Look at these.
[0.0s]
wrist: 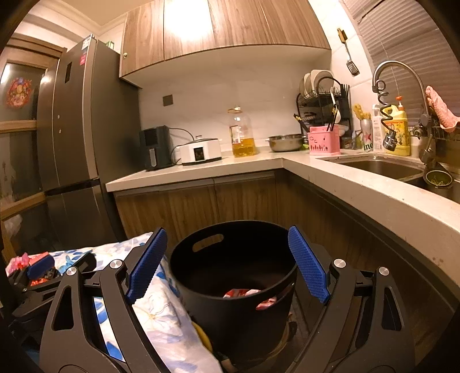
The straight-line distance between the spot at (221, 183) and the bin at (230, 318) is 27.0 inches.
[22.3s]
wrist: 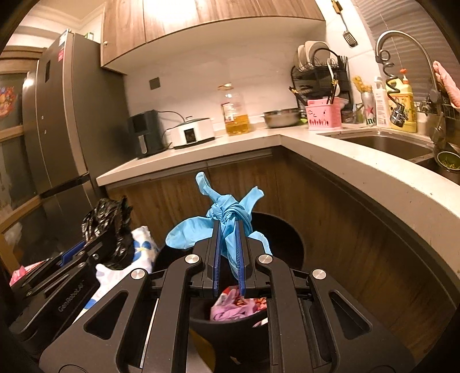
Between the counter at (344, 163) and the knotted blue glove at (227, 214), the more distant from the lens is the counter.
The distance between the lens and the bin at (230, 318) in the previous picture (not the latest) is 7.3 inches.
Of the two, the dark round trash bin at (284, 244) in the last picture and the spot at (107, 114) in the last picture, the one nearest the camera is the dark round trash bin at (284, 244) in the last picture.
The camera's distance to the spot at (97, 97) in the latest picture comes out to 31.3 inches.
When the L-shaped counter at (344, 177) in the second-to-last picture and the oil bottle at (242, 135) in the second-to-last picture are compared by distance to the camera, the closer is the L-shaped counter.
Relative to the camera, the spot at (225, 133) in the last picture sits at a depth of 47.1 inches.
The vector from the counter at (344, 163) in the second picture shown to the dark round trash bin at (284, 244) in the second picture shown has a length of 7.1 inches.
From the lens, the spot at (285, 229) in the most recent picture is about 10.6 inches away.
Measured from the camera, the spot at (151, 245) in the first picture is 3.7 inches away.
